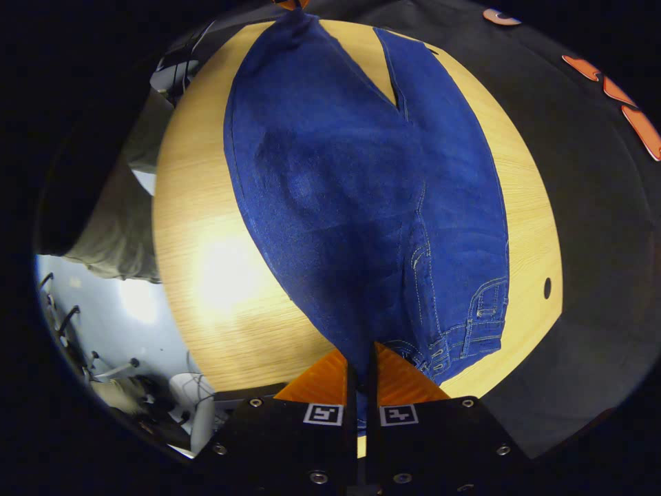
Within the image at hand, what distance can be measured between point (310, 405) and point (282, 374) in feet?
0.329

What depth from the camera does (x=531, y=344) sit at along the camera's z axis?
24.9 centimetres

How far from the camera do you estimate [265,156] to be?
0.525 ft

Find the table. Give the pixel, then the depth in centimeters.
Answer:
[206, 275], 14.7 centimeters

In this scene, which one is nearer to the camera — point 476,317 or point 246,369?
point 246,369

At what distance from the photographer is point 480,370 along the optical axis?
0.208m

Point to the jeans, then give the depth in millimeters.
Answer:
[344, 193], 177 millimeters

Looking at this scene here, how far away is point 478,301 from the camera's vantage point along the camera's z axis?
0.671ft

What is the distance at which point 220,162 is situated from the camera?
15.3 cm

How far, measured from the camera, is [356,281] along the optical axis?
0.173m

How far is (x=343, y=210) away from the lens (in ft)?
0.577

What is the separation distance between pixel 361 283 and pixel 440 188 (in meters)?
0.142

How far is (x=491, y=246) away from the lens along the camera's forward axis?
0.702 ft

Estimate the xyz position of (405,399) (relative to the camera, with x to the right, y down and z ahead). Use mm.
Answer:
(30, 76, 71)

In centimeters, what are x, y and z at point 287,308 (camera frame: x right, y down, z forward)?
(-3.3, 5.2, 15.9)

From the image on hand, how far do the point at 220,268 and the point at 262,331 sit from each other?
0.062 m

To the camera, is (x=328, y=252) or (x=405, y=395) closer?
(x=405, y=395)

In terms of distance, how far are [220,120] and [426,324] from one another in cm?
29.7

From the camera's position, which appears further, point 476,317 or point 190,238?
point 476,317
